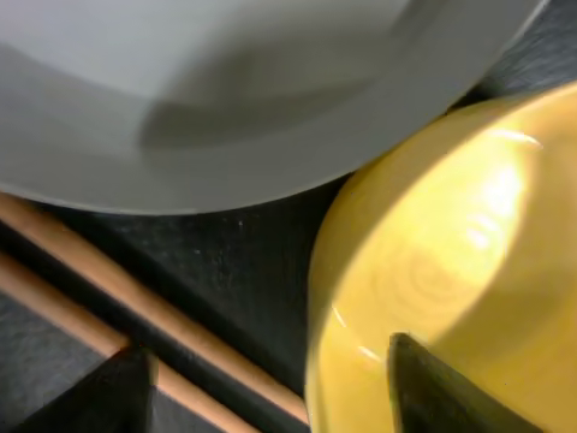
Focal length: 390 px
The chopsticks at column 46, row 289 or the point at column 487, row 307: which one is nearer the camera?
Answer: It's the chopsticks at column 46, row 289.
The point at column 370, row 49 or the point at column 511, row 343: which one is nearer the camera?
Answer: It's the point at column 370, row 49.
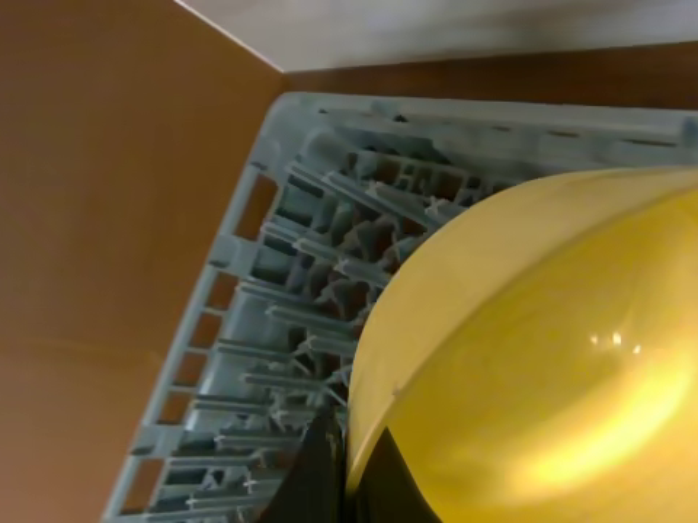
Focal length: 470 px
The rack at column 252, row 320 or the yellow bowl at column 586, row 349: which one is nearer the camera?
Answer: It's the yellow bowl.
The point at column 589, row 84 or the point at column 167, row 304: which one is nearer the camera?
Answer: It's the point at column 589, row 84.
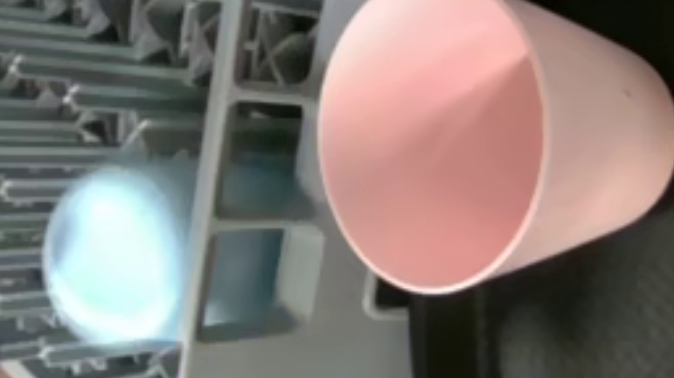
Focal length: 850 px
The point at column 184, row 237 or the pink cup at column 470, row 122: which one is nearer the camera?
Answer: It's the pink cup at column 470, row 122.
The point at column 520, row 303 or the point at column 559, row 64: which one is nearer the camera?
Answer: It's the point at column 559, row 64.
